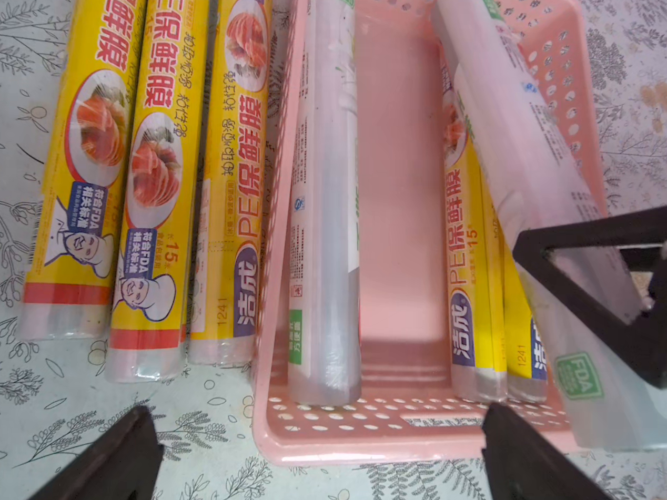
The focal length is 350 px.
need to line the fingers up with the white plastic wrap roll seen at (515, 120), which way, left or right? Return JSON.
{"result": "right"}
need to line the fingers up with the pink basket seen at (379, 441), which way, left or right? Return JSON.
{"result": "right"}
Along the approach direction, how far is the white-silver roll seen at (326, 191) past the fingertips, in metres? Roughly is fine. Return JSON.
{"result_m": 0.15}
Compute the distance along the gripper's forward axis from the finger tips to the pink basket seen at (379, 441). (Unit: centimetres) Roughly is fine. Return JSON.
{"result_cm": 5}
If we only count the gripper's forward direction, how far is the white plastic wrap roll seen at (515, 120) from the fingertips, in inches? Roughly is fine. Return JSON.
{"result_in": 6}
